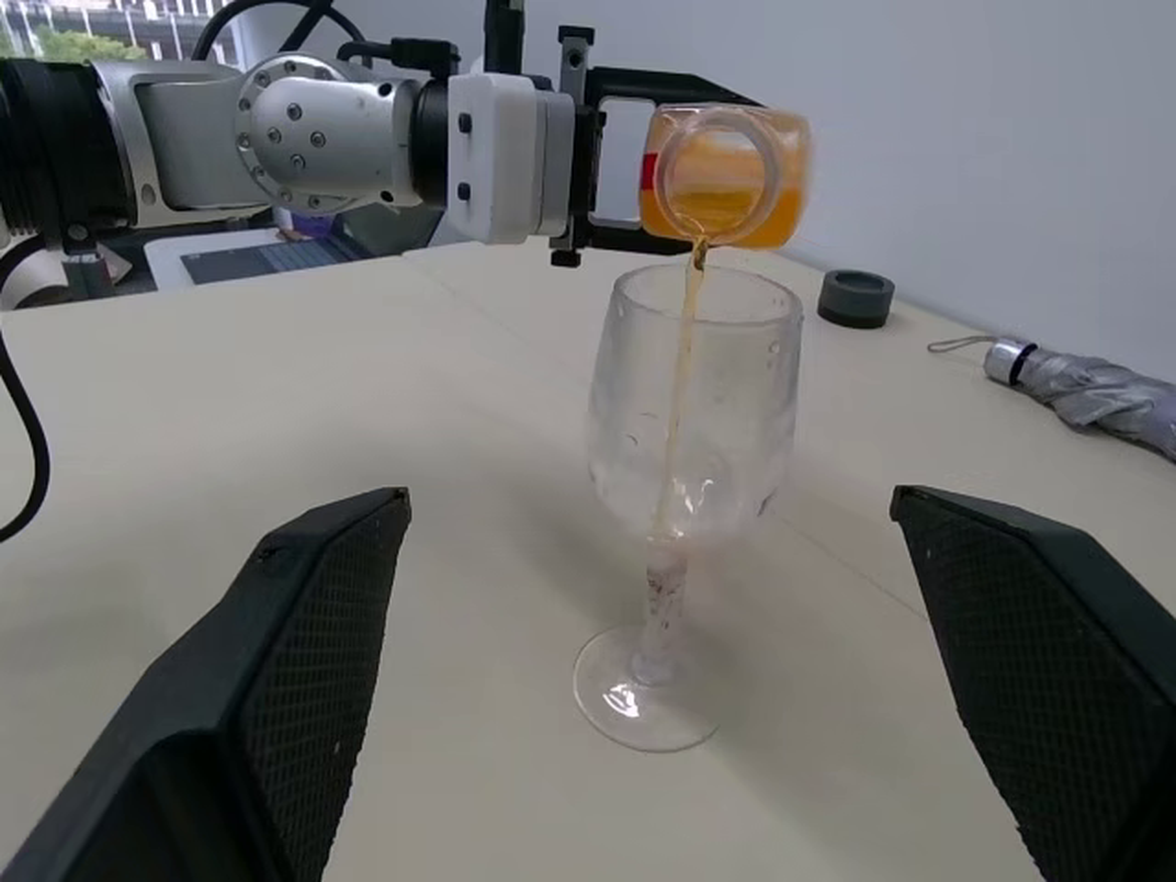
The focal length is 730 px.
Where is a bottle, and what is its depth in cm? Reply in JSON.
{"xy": [724, 169], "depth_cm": 23.8}
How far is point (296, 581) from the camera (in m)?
0.071
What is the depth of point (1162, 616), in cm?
6.5
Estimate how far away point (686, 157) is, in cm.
23.8
